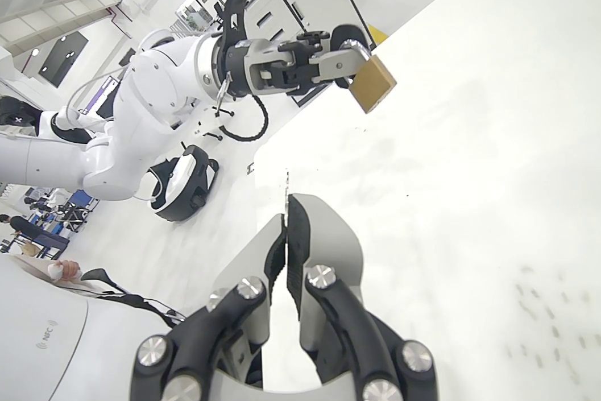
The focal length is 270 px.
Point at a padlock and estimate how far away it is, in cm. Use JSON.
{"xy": [373, 81], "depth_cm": 24.4}
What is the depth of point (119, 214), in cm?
348.9
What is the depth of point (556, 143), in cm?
24.3
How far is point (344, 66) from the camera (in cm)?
25.0
